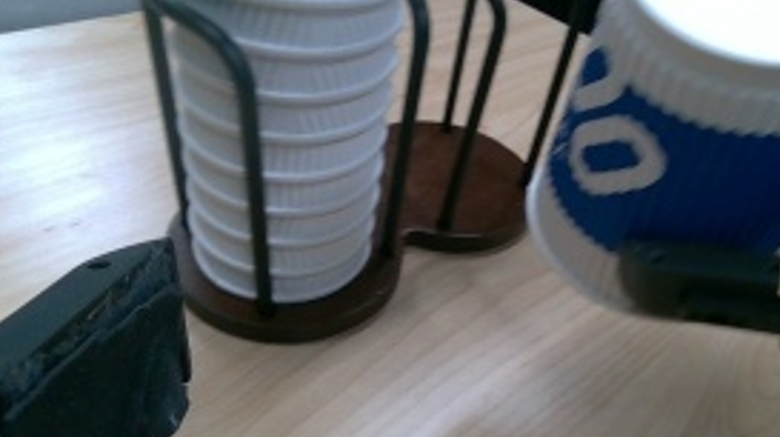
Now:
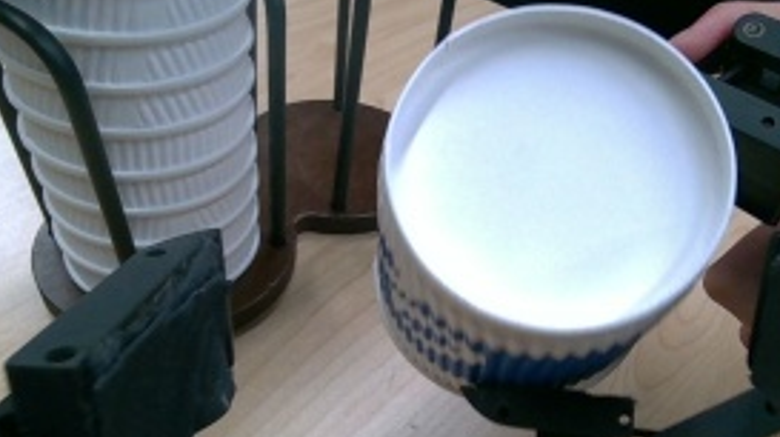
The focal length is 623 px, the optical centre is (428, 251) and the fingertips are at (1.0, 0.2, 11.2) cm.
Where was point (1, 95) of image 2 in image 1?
[167, 95]
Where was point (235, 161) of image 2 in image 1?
[366, 172]
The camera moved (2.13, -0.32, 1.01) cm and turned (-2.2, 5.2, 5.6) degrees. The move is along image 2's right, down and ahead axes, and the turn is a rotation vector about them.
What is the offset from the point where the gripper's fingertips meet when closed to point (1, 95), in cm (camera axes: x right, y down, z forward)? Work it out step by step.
Same point in image 1: (167, 95)
Lens distortion: small
With the camera's turn undone = (167, 95) rotated by (2.2, -5.2, -5.6) degrees = (78, 92)
Parallax in x = 78 - 1 = 77 px
Pixels from centre = 78 - 428 = -350 px
Depth = (focal length × move right - pixels from centre × move ahead) / parallax = (623 × 2.13 - (-350) × 1.01) / 77 = (1326.99 - (-353.5)) / 77 = 1680.49 / 77 = 21.8 cm
Right of the camera ≈ -15.1 cm
Down from the camera ≈ -5.5 cm
Offset = (right, down, depth) - fingertips = (-15.1, -5.5, 21.8) - (1.0, 0.2, 11.2) = (-16.1, -5.7, 10.6) cm
Would closing now pinch that exact spot? no
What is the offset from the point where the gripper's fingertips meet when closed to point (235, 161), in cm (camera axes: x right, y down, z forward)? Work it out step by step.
Same point in image 1: (366, 172)
Lens distortion: small
With the camera's turn undone = (366, 172) rotated by (2.2, -5.2, -5.6) degrees = (299, 156)
Parallax in x = 299 - 235 = 64 px
Pixels from centre = 299 - 428 = -129 px
Depth = (focal length × move right - pixels from centre × move ahead) / parallax = (623 × 2.13 - (-129) × 1.01) / 64 = (1326.99 - (-130.29)) / 64 = 1457.28 / 64 = 22.8 cm
Right of the camera = (x - centre x) × depth / focal length = (235 - 428) × 22.8 / 623 = -7.1 cm
Down from the camera = (y - centre y) × depth / focal length = (161 - 251) × 22.8 / 623 = -3.3 cm
Offset = (right, down, depth) - fingertips = (-7.1, -3.3, 22.8) - (1.0, 0.2, 11.2) = (-8.1, -3.5, 11.6) cm
Would closing now pinch that exact spot? no
